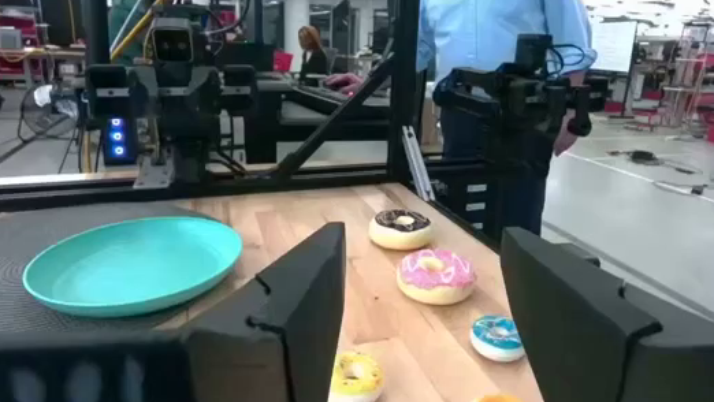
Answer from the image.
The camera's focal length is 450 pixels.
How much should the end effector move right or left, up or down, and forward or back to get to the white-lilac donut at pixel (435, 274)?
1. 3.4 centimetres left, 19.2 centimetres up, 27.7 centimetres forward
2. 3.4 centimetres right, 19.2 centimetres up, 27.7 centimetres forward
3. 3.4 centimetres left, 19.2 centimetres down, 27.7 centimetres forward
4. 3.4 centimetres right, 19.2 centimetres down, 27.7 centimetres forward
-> 4
